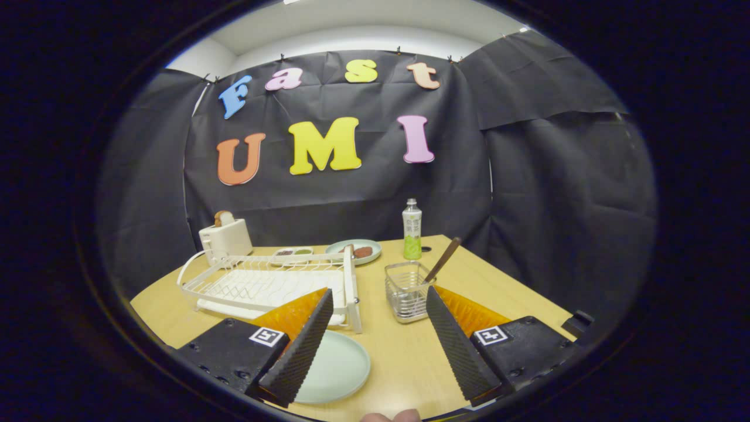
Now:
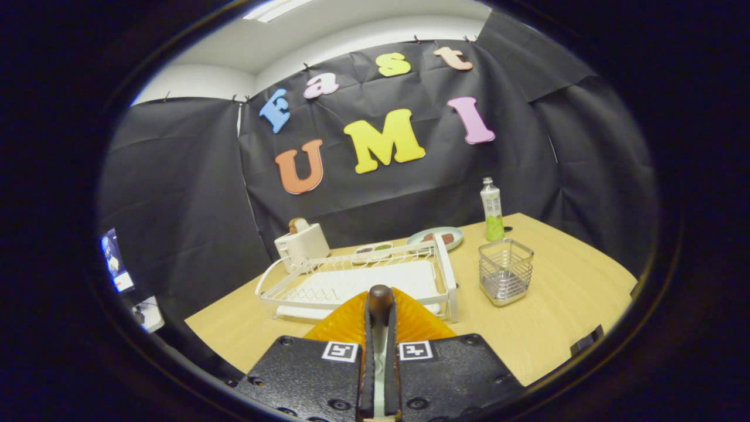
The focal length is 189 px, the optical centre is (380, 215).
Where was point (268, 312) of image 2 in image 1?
[189, 304]
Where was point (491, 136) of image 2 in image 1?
[430, 157]
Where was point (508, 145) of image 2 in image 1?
[446, 168]
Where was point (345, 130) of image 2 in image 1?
[290, 129]
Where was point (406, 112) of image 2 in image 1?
[354, 121]
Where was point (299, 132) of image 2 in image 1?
[247, 122]
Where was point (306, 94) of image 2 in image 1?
[267, 85]
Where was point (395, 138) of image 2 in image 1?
[335, 145]
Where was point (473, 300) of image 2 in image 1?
[379, 315]
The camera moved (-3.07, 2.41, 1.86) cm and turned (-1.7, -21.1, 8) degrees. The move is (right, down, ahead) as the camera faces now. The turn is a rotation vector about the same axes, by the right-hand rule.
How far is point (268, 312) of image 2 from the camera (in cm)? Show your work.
In image 1: (189, 304)
Lens distortion: too large to triangulate
Estimated depth: about 34.5 cm
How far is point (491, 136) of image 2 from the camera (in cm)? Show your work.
In image 1: (430, 157)
Lens distortion: too large to triangulate
Estimated depth: about 71.3 cm
